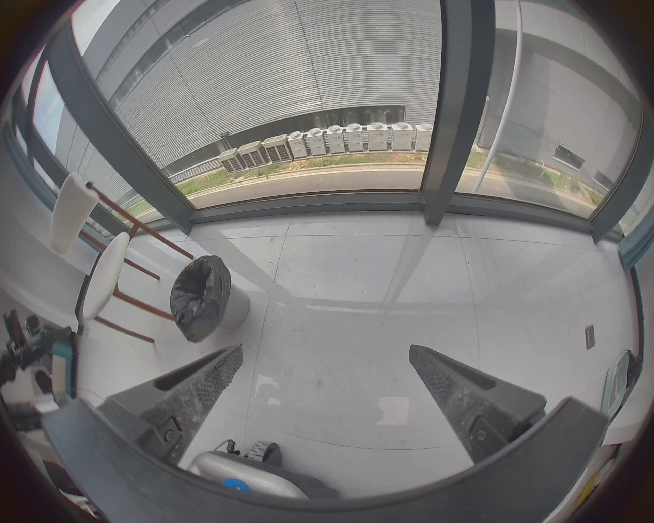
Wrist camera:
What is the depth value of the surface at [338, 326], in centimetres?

Looks like 58.7 centimetres.

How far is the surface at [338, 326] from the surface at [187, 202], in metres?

Roughly 1.196 metres.

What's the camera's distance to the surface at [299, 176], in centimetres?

Roughly 74.5 centimetres from the viewpoint.

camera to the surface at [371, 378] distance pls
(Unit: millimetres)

The camera is 489 millimetres from the surface at [371, 378].

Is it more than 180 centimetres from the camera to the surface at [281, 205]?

nope

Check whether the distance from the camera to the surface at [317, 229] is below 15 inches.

nope

